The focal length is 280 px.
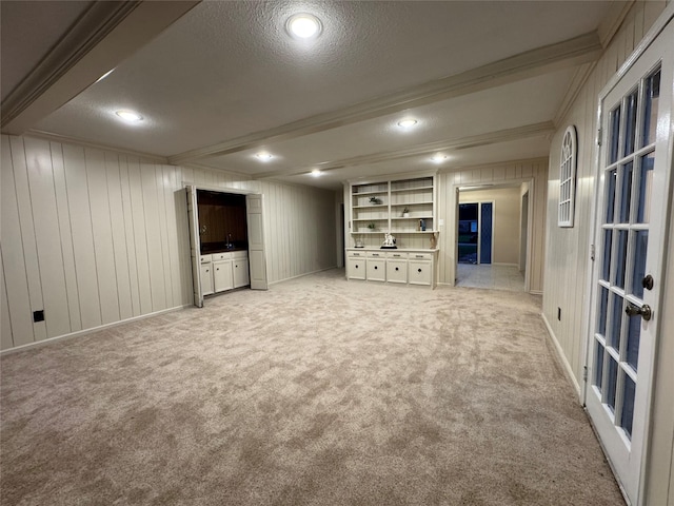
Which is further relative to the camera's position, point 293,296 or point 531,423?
point 293,296

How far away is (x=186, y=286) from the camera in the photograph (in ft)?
15.0

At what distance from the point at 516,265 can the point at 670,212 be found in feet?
25.7

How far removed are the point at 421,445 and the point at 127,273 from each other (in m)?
4.09

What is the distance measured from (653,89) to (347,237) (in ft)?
17.7

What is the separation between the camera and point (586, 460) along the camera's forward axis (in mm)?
1436

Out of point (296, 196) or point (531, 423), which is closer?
point (531, 423)

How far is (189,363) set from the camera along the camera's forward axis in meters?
2.59

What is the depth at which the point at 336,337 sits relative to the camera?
3078 millimetres

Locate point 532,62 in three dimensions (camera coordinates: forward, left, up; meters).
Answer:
(1.85, -1.27, 1.23)

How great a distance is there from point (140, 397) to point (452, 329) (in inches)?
117

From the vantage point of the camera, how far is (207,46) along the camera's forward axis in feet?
5.61

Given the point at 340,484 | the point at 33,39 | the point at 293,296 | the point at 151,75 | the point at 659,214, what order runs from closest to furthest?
the point at 659,214 → the point at 340,484 → the point at 33,39 → the point at 151,75 → the point at 293,296

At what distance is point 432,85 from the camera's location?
7.14ft

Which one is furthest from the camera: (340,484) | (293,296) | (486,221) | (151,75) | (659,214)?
(486,221)

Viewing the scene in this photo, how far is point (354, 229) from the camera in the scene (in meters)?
6.58

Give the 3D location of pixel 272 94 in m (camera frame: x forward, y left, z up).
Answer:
(2.34, 0.53, 1.31)

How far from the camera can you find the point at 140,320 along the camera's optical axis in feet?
12.7

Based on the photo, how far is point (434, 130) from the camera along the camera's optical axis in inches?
128

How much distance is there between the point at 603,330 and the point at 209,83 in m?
3.08

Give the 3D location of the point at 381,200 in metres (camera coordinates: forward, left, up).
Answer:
(6.24, -0.98, 1.14)

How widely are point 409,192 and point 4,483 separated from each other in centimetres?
605
